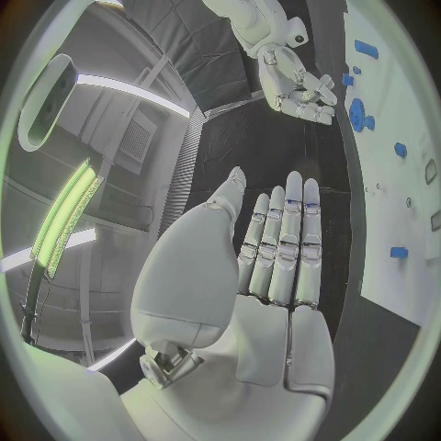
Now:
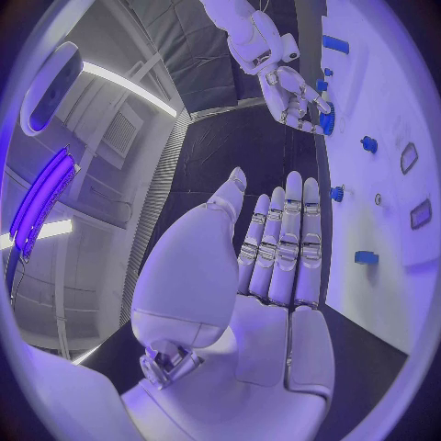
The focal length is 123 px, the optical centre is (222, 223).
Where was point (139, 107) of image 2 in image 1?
[151, 112]
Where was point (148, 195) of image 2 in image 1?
[168, 197]
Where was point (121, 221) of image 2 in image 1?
[144, 225]
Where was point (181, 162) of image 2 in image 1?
[199, 161]
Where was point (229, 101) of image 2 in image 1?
[242, 95]
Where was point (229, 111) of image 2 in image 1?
[243, 105]
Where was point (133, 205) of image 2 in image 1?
[154, 208]
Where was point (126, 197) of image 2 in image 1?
[146, 200]
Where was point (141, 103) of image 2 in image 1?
[152, 108]
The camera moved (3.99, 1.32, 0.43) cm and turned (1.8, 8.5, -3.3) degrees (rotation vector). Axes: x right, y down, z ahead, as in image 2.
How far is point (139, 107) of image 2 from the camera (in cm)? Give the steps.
In image 1: (151, 112)
Lens distortion: too large to triangulate
Estimated depth ≈ 140.5 cm
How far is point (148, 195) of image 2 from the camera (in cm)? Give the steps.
In image 1: (168, 197)
Lens distortion: too large to triangulate
Estimated depth ≈ 135.8 cm
